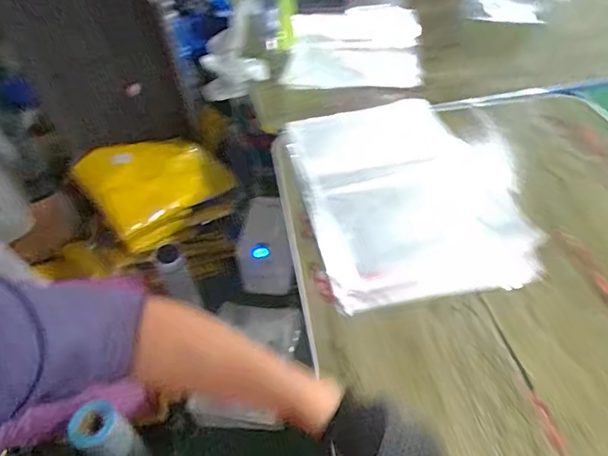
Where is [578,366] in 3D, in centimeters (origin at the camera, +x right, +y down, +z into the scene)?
(29.6, 15.0, 48.8)

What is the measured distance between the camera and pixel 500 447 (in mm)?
430

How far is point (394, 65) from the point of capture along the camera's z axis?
42.06 inches

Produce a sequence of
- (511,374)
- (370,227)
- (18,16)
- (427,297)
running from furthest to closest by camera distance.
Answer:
(18,16), (370,227), (427,297), (511,374)

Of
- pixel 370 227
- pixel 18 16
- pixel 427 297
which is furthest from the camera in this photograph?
pixel 18 16

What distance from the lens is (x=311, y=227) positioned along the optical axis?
648mm

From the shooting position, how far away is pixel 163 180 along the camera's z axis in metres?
0.96

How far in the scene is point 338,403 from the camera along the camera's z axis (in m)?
0.36

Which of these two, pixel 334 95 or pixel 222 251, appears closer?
pixel 334 95

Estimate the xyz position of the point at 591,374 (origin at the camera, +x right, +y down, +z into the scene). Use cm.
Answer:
(30.7, 15.6, 48.2)

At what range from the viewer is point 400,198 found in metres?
0.67

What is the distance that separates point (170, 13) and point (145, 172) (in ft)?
1.48

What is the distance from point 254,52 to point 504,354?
28.75 inches

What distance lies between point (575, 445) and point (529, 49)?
31.73 inches

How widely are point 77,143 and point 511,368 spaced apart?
1.23 meters

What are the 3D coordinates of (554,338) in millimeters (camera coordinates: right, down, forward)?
(283, 125, 510)

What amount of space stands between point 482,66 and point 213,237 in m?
0.71

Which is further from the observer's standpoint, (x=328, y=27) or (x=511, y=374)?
(x=328, y=27)

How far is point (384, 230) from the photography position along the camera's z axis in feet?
2.07

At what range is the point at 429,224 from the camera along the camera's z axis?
2.043 feet

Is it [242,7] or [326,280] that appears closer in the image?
[326,280]

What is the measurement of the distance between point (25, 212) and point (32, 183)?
10.9 cm

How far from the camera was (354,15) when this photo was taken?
3.924 ft
